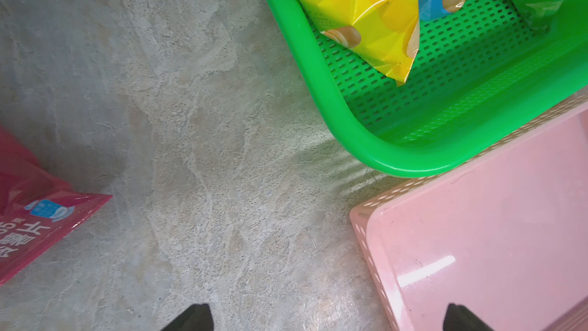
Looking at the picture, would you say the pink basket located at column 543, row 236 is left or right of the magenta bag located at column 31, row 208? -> right
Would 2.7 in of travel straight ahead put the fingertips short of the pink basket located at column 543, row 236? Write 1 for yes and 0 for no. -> 1
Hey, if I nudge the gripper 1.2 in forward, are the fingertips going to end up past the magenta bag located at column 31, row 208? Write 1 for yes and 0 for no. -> 0
